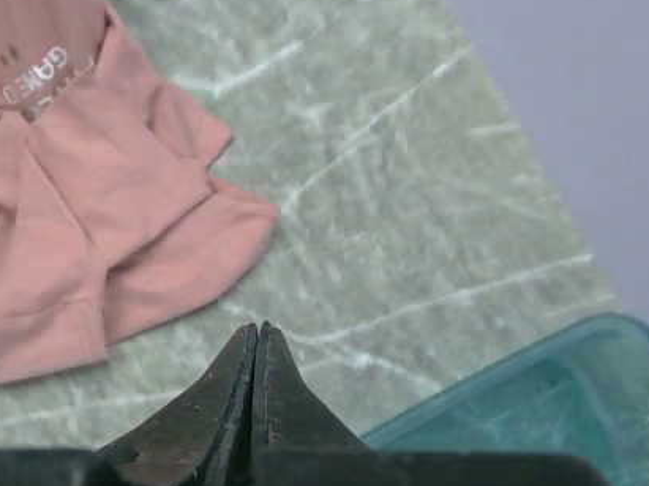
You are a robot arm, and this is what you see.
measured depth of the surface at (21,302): 386 millimetres.
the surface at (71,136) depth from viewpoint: 444 millimetres.
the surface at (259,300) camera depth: 511 millimetres.
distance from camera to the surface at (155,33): 526 millimetres.
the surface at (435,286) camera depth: 571 millimetres.
